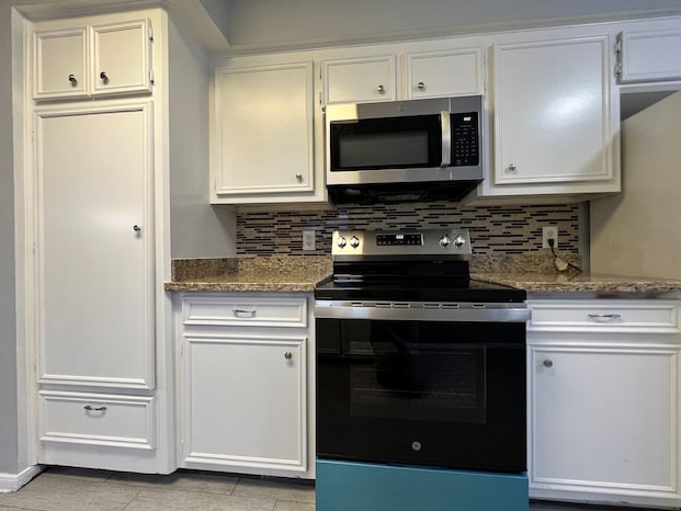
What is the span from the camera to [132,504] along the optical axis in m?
1.35

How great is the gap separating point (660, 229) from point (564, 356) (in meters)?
0.70

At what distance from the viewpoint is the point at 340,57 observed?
1705mm

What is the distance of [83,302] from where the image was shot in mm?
1466

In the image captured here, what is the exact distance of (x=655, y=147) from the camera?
141 cm

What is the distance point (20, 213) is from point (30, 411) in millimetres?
893

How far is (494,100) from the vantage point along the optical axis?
1.61m

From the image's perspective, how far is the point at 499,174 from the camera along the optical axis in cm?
161

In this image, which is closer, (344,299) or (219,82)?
(344,299)

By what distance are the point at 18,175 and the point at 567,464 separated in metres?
2.61

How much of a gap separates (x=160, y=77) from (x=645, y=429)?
7.91 ft

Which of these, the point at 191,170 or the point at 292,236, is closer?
the point at 191,170

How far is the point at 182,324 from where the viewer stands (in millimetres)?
1455

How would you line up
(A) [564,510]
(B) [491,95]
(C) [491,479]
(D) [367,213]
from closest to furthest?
(C) [491,479] < (A) [564,510] < (B) [491,95] < (D) [367,213]

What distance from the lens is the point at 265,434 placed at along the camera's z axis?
1398mm

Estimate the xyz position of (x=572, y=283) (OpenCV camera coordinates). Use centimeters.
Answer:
(88, 11, 127)

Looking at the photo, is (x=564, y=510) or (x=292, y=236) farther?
(x=292, y=236)

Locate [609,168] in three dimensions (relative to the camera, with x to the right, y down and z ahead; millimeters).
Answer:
(1248, -404, 1554)

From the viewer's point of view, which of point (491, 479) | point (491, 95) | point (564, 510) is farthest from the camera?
point (491, 95)

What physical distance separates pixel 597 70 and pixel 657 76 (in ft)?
0.80

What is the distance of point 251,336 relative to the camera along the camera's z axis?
55.5 inches

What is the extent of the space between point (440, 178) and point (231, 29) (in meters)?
1.37

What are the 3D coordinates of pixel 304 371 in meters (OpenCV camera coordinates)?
(-0.15, 0.48, 1.38)
